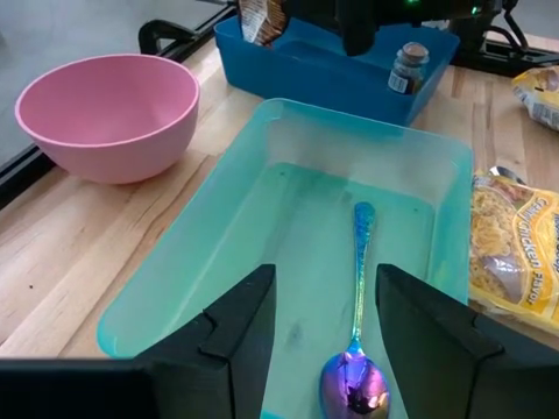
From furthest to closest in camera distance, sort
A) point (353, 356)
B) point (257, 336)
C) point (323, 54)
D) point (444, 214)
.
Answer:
point (323, 54) → point (444, 214) → point (353, 356) → point (257, 336)

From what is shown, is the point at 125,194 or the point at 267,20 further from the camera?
the point at 267,20

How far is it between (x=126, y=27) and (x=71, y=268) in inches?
114.03

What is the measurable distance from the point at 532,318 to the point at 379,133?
0.18 m

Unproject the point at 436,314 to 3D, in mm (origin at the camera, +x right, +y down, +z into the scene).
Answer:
(31, 21, 72)

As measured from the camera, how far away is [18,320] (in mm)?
266

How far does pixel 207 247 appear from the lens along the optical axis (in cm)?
30.3

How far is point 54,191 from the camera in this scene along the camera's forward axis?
35.3 centimetres

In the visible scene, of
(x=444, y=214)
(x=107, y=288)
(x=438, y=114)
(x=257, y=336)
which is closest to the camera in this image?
(x=257, y=336)

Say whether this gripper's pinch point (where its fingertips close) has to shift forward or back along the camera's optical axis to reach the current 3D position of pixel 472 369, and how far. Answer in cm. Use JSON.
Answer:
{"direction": "back", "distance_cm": 5.0}

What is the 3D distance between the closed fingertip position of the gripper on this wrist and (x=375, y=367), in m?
0.15

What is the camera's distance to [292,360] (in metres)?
0.25

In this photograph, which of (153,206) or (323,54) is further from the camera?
(323,54)

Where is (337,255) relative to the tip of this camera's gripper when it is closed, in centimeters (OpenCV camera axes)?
(3.3, 1.8, 20.1)

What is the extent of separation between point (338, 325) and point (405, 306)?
19.6 cm

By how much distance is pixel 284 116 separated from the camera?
34.6 centimetres

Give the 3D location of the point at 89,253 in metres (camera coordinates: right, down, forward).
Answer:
(-0.152, 0.035, 0.307)

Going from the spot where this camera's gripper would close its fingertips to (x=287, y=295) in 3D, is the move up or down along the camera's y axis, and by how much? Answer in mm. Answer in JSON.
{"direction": "down", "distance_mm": 44}

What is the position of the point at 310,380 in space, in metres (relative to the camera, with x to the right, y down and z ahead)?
(0.020, 0.111, 0.242)

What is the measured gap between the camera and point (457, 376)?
0.06 m

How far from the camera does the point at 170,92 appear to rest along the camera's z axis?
0.38 m

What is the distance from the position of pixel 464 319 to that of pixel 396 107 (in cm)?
33.6

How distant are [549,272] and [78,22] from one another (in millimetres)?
3239

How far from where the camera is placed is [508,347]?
2.35 inches

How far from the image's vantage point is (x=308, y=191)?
360 mm

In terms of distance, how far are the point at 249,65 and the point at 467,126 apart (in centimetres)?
27.0

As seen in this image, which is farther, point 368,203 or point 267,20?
point 267,20
